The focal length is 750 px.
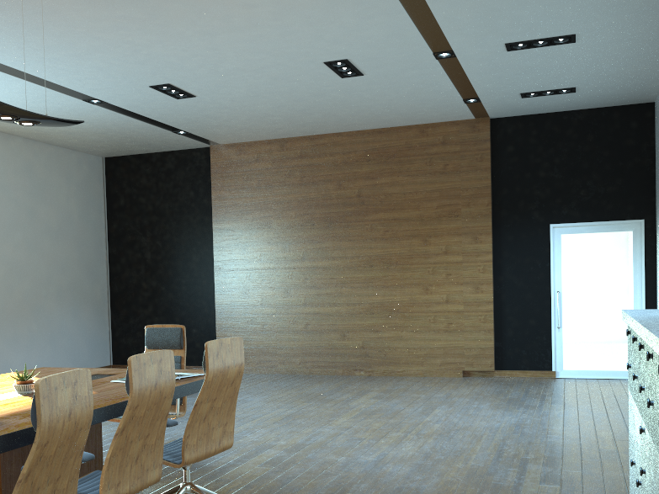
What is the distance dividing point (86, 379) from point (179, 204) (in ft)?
31.8

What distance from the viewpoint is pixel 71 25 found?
652 cm

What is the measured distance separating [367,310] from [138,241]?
4230mm

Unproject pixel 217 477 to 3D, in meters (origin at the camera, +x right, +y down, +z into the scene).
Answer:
(-0.84, 1.73, 5.44)

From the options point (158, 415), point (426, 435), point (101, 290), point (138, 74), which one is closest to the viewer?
point (158, 415)

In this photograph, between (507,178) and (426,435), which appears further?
(507,178)

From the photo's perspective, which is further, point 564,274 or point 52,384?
point 564,274

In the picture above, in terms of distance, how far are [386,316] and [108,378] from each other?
254 inches

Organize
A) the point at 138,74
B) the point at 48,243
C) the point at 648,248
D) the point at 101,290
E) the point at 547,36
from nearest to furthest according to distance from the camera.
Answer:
1. the point at 547,36
2. the point at 138,74
3. the point at 648,248
4. the point at 48,243
5. the point at 101,290

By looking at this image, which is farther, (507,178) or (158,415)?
(507,178)

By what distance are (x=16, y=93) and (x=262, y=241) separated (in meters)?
4.46

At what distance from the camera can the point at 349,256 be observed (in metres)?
11.4

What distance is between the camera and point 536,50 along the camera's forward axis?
7.78 meters

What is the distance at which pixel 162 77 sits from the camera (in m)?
8.20

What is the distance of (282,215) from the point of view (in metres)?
11.8

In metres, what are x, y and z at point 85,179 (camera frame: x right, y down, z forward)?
(-4.08, -1.12, 12.46)

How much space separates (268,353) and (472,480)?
22.4 feet

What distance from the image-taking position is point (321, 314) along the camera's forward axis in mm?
11530

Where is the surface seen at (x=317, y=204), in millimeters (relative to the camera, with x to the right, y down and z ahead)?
(-186, -643, 11622)

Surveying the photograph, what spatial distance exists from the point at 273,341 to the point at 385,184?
301cm

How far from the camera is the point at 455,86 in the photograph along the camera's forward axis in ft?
29.8

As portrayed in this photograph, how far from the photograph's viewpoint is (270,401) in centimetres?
903

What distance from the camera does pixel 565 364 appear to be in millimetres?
10523
